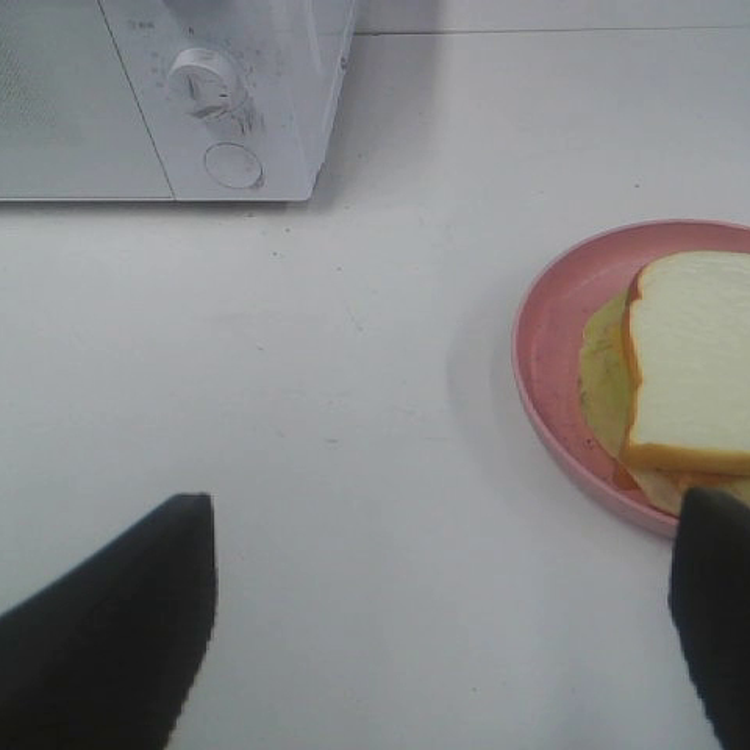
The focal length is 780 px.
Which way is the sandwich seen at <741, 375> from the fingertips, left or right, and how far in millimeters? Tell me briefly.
149 millimeters right, approximately.

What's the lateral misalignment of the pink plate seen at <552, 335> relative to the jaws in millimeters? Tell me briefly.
Around 70 millimeters right.

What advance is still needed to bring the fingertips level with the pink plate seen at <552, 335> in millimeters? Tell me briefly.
Around 323 millimeters forward.

